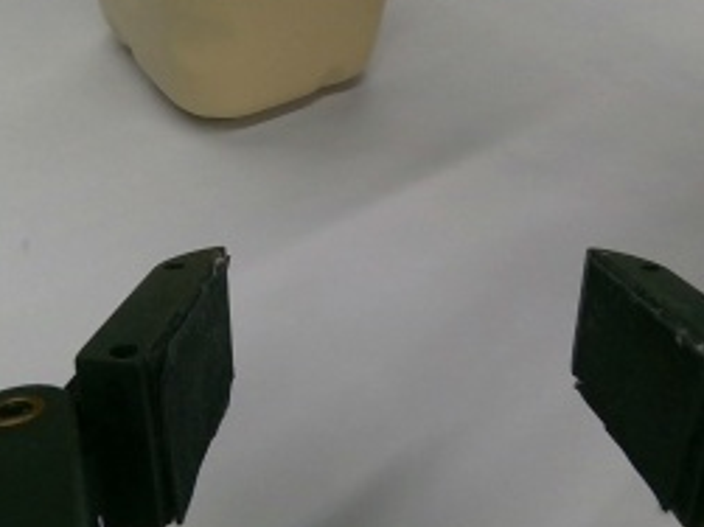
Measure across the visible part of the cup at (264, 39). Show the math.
Actual size: about 8.9 cm
Edges: (116, 39), (374, 39)
Size in the image = 374 - 116 = 258 px
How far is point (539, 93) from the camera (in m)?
0.253
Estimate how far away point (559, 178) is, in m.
0.223
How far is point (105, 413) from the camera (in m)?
0.072
